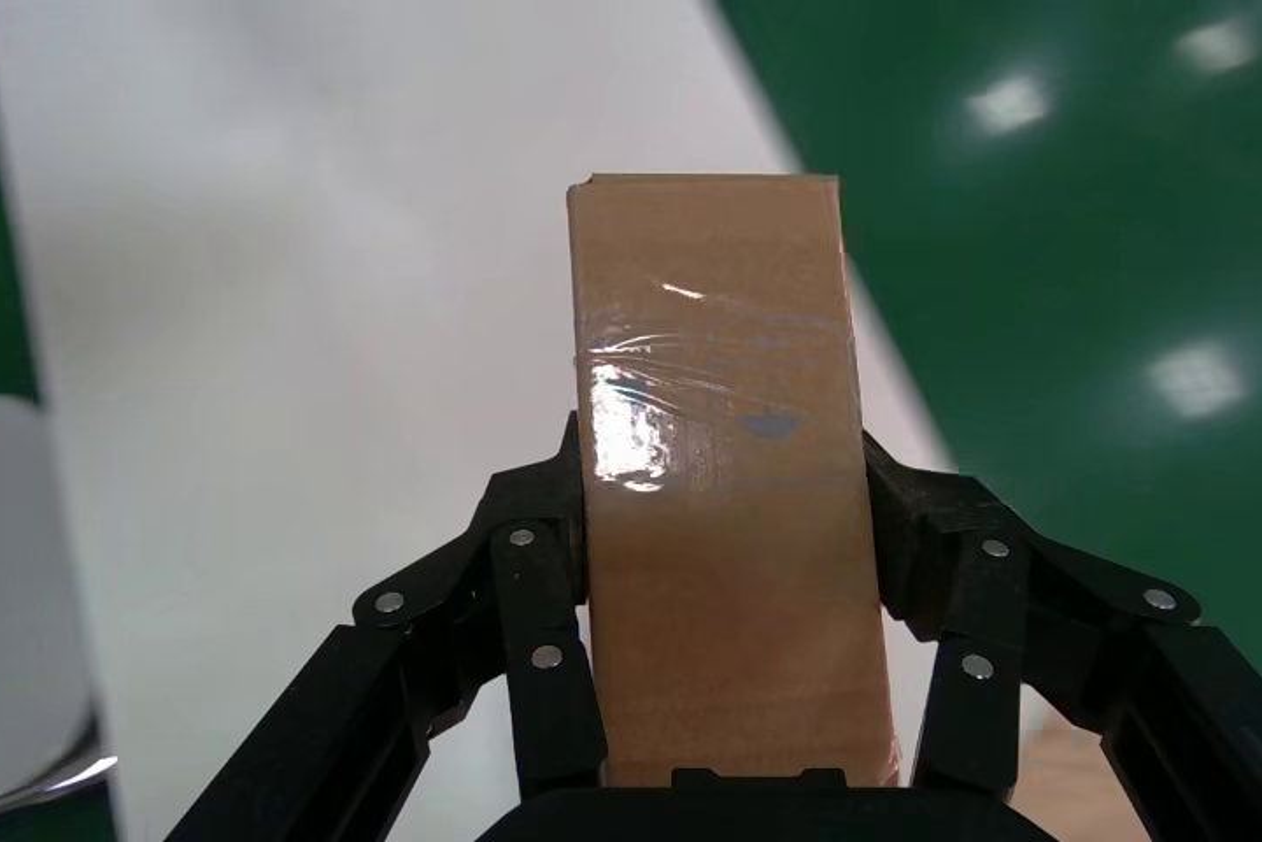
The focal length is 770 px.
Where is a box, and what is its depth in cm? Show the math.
Position in the image: (717, 525)
Edges: (586, 490), (863, 472)
Apparent size = √((863 - 586)² + (490 - 472)²) = 278 px
Actual size ≈ 5.2 cm
Distance from the camera = focal length · actual size / apparent size = 770 · 5.2 / 278 = 14.4 cm
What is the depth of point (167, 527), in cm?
48.8
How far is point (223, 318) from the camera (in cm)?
54.2
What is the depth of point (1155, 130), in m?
0.759
